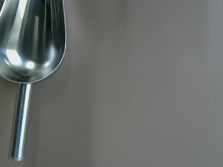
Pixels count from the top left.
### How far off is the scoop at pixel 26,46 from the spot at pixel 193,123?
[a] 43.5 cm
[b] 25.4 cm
[b]

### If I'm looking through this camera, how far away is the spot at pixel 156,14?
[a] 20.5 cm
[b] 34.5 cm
[b]

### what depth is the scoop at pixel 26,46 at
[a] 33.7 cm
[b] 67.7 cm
[a]

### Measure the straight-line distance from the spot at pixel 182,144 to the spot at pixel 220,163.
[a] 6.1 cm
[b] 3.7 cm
[a]

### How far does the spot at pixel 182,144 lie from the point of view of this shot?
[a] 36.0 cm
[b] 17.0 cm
[a]

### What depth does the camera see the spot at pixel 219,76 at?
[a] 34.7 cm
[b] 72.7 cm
[a]

